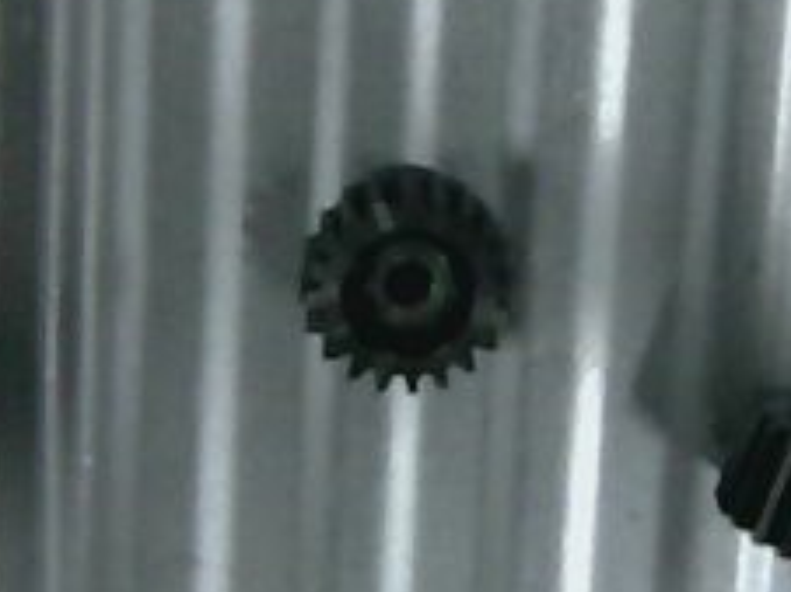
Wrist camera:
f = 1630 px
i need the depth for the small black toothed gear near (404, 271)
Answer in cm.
16.8 cm

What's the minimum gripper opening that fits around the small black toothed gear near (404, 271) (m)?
0.021 m

